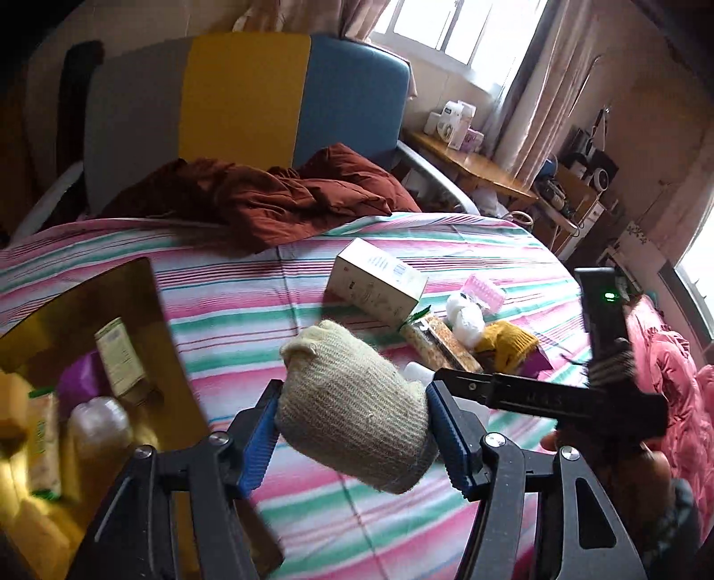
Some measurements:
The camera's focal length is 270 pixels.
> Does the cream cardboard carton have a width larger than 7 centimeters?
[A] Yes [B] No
A
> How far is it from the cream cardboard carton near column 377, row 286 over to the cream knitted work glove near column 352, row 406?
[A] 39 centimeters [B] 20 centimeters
B
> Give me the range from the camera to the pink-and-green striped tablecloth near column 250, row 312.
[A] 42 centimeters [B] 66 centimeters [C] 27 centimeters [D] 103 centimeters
C
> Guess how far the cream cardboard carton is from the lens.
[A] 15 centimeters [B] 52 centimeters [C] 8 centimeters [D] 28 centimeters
D
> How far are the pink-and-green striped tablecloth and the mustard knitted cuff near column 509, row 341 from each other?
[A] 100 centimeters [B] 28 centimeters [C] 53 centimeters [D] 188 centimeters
B
